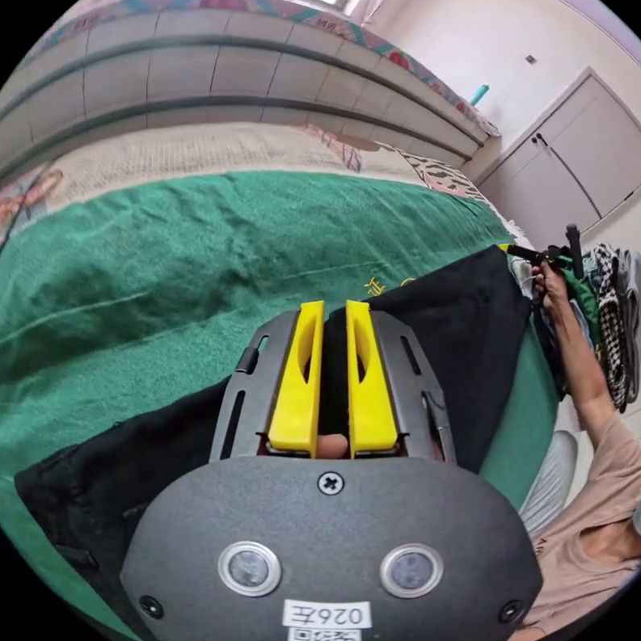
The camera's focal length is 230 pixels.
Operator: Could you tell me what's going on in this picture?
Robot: A gripper with a label on it is held over a dark garment spread on a green cloth on a bed, while a person at the right reaches toward the garment's far end with another tool, near a pile of clothes.
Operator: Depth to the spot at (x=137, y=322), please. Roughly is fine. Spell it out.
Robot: Twenty-six centimetres.
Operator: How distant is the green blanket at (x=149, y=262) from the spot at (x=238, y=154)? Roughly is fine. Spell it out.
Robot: Thirty-seven centimetres.
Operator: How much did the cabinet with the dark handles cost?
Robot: Can't tell from the photo.
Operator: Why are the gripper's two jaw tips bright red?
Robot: They're yellow, not red.
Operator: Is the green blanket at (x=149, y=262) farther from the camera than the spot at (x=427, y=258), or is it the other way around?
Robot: The spot at (x=427, y=258).
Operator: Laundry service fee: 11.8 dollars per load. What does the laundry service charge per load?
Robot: 11.8 dollars
